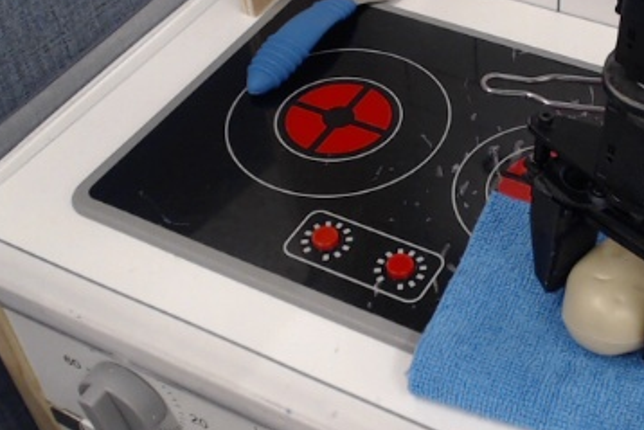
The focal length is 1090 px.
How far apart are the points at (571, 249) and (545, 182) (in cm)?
3.7
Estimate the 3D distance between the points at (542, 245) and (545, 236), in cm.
0.6
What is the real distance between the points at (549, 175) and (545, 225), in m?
0.02
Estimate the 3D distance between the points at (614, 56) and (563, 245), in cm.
9.0
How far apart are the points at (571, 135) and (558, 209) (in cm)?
2.7
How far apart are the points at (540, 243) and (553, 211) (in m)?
0.02
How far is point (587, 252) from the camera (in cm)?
43.4
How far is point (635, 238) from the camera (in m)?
0.39
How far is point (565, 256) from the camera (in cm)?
42.2
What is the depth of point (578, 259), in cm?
43.2
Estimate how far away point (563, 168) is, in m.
0.40
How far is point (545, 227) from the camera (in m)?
0.41
